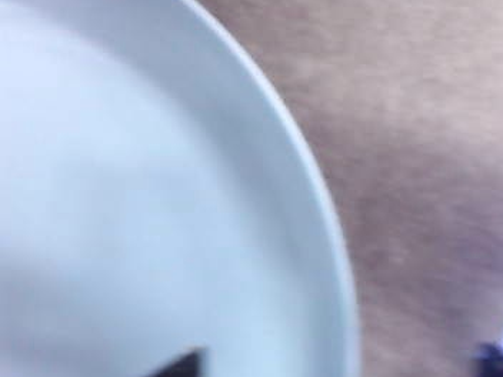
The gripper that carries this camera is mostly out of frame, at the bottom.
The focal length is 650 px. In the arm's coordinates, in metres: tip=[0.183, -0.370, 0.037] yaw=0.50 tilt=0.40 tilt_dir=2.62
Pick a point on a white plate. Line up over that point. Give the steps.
White plate: at (105, 203)
Spot straight below the gripper: (367, 342)
Error right in the picture ≈ -0.067 m
Error up in the picture ≈ 0.036 m
Picture right, in the arm's axes = (cos(yaw), sin(yaw)) = (cos(0.50), sin(0.50)) = (0.878, 0.479)
Picture up, in the arm's axes = (-sin(yaw), cos(yaw)) = (-0.479, 0.878)
Move = error right * picture right + error up * picture up = -0.067 * (0.878, 0.479) + 0.036 * (-0.479, 0.878) = (-0.076, 0.000) m
Goal = tip + move = (0.183, -0.370) + (-0.076, 0.000) = (0.107, -0.370) m
Distance to move = sqrt((-0.076)^2 + 0.000^2) = 0.076 m
Lined up before the move (within 0.02 m)? 0.076 >= 0.02, so no
